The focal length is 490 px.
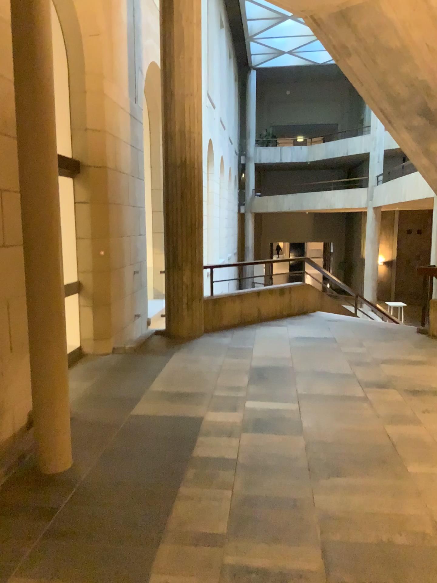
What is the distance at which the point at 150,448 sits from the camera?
10.8 feet

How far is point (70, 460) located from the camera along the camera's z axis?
3.08m

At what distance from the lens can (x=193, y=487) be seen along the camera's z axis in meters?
2.80

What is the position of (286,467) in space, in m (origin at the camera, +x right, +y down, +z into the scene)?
(0.43, 1.14, 3.05)

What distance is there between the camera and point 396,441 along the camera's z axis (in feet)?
11.1

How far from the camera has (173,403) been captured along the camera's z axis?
13.5 ft

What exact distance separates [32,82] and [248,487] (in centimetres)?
263

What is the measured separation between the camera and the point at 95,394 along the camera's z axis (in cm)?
432

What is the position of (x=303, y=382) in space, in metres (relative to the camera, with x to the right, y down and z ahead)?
(0.82, 0.93, 4.66)

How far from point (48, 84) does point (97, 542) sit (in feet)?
7.95

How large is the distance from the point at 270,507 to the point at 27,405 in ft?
6.55

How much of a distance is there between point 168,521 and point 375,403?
229cm

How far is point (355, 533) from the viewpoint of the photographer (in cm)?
241

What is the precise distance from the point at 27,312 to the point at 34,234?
486 mm

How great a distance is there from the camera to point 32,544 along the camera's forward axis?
229 cm

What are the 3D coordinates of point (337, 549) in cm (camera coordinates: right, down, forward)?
(56, 124, 229)

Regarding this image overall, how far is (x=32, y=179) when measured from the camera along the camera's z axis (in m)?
2.86
